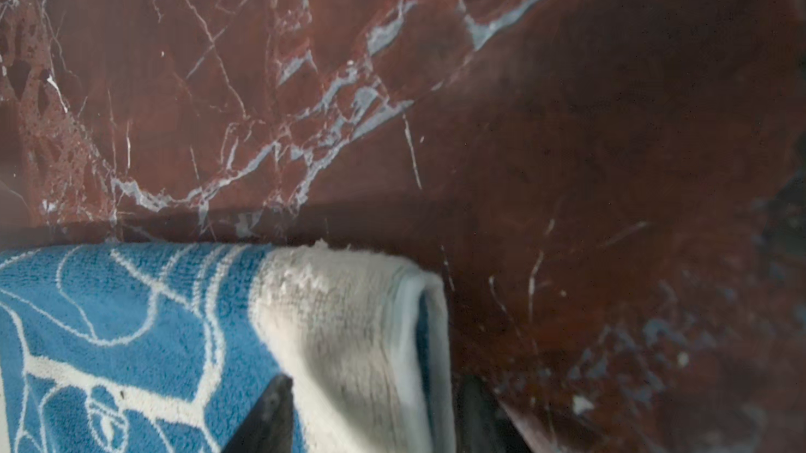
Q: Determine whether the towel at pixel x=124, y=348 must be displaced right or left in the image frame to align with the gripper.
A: Right
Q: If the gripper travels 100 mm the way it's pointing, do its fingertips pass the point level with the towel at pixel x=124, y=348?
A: Yes
